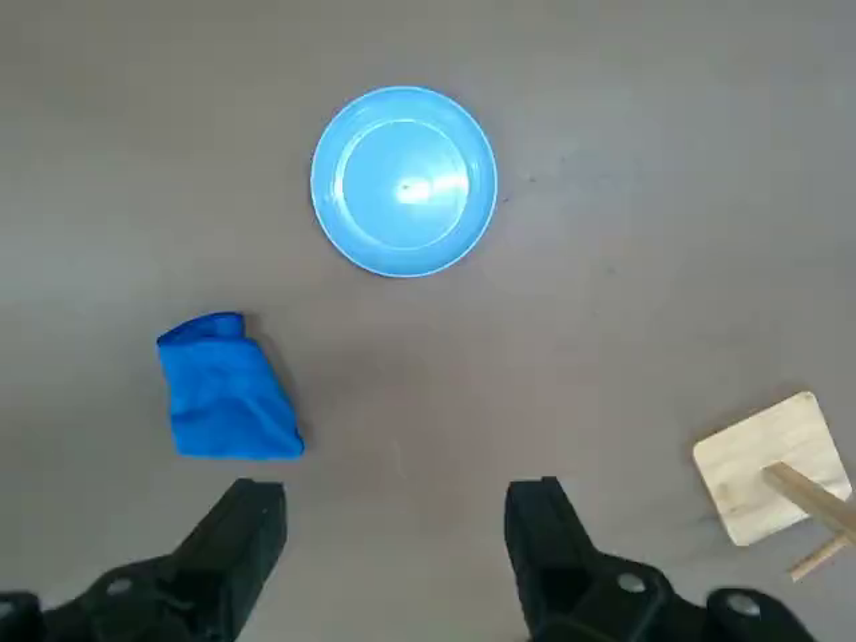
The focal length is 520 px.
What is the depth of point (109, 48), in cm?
53.8
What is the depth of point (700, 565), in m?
0.667
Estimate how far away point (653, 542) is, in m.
0.660
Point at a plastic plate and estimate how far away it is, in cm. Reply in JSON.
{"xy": [404, 181], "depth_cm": 56.3}
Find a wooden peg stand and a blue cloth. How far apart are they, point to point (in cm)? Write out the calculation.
Wooden peg stand: pixel (776, 468), depth ≈ 62.2 cm
Blue cloth: pixel (225, 391), depth ≈ 57.8 cm
Difference across the image ≈ 65.7 cm
Depth difference = 62.2 − 57.8 = 4.4 cm
Straight-line distance = √(difference across the image² + depth difference²) = √(65.7² + 4.4²) = 65.8 cm
